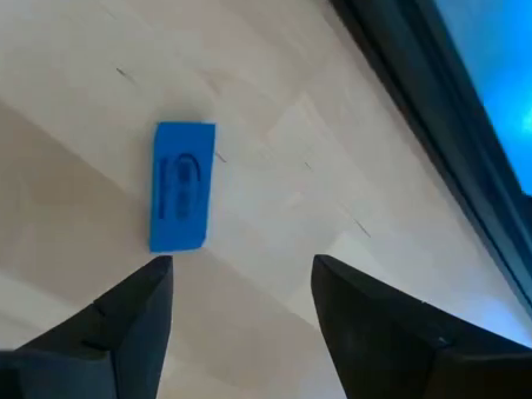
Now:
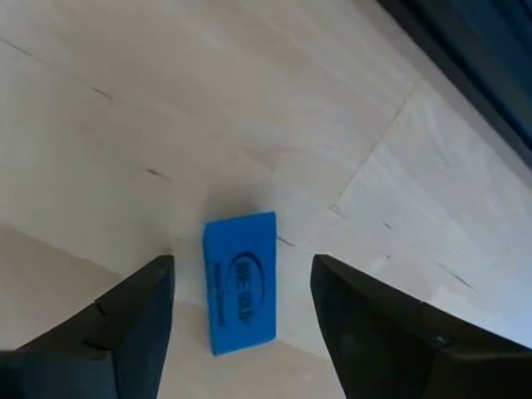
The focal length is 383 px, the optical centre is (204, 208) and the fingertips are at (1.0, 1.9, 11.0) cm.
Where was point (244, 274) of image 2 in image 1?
[185, 175]
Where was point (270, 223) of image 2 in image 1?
[210, 133]
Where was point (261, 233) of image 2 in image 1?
[202, 141]
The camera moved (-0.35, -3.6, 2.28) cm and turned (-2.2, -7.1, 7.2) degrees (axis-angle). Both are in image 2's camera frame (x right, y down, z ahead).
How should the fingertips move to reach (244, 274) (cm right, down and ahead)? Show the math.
Match in image 1: (185, 175)
Lens distortion: small
Without the rotation = (185, 175) rotated by (2.2, 7.1, -7.2) degrees = (227, 160)
Parallax in y = 160 - 274 = -114 px
Pixels from centre = 160 - 208 = -48 px
Depth = (focal length * move down - pixels from centre * move ahead) / parallax = (383 * (-3.6) - (-48) * 2.28) / (-114) = (-1378.8 - (-109.44)) / (-114) = -1269.36 / (-114) = 11.1 cm
Right of the camera = (x - centre x) * depth / focal length = (244 - 204) * 11.1 / 383 = 1.2 cm
Down from the camera = (y - centre y) * depth / focal length = (274 - 208) * 11.1 / 383 = 1.9 cm
Offset = (right, down, depth) - fingertips = (1.2, 1.9, 11.1) - (1.0, 1.9, 11.0) = (0.2, 0.0, 0.1) cm
Would closing now pinch that exact spot? yes
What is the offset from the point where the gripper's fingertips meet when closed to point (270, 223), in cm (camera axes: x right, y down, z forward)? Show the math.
Match in image 1: (210, 133)
Lens distortion: small
Without the rotation = (210, 133) rotated by (2.2, 7.1, -7.2) degrees = (247, 114)
Parallax in y = 114 - 223 = -109 px
Pixels from centre = 114 - 208 = -94 px
Depth = (focal length * move down - pixels from centre * move ahead) / parallax = (383 * (-3.6) - (-94) * 2.28) / (-109) = (-1378.8 - (-214.32)) / (-109) = -1164.48 / (-109) = 10.7 cm
Right of the camera = (x - centre x) * depth / focal length = (270 - 204) * 10.7 / 383 = 1.8 cm
Down from the camera = (y - centre y) * depth / focal length = (223 - 208) * 10.7 / 383 = 0.4 cm
Offset = (right, down, depth) - fingertips = (1.8, 0.4, 10.7) - (1.0, 1.9, 11.0) = (0.8, -1.5, -0.3) cm
Would closing now pinch that exact spot? maybe
